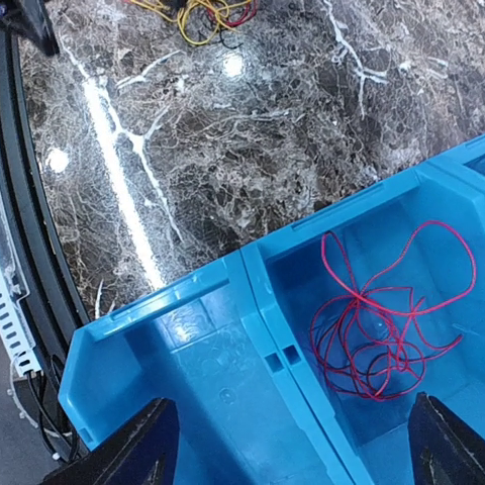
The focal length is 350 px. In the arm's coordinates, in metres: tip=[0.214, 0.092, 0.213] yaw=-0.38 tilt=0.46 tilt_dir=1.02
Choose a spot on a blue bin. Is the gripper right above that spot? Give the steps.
Blue bin: at (322, 214)
Going straight down, the gripper lands at: (280, 340)
Error right in the image ≈ 0.033 m
Error up in the image ≈ 0.074 m
Image right, in the arm's axes = (cos(yaw), sin(yaw)) = (cos(-0.38), sin(-0.38)) = (0.929, -0.371)
Image up, in the arm's axes = (-sin(yaw), cos(yaw)) = (0.371, 0.929)
Move = error right × image right + error up × image up = 0.033 × (0.929, -0.371) + 0.074 × (0.371, 0.929) = (0.058, 0.057) m
Target = tip + move = (0.214, 0.092) + (0.058, 0.057) = (0.272, 0.149) m
Distance to move = √(0.058² + 0.057²) = 0.081 m
Lined up (within 0.02 m)? 0.081 ≥ 0.02, so no
